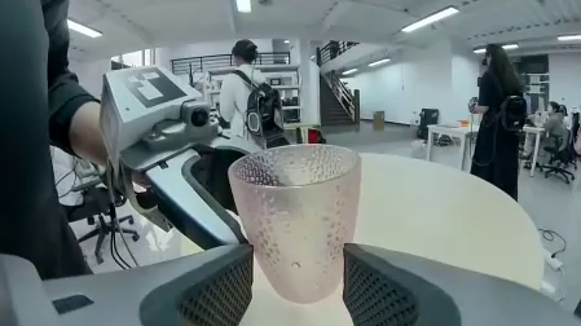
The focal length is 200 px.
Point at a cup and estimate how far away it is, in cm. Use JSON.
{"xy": [296, 194], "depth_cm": 9.9}
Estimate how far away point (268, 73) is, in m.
4.024
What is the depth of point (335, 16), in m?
3.515
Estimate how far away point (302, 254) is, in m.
0.106
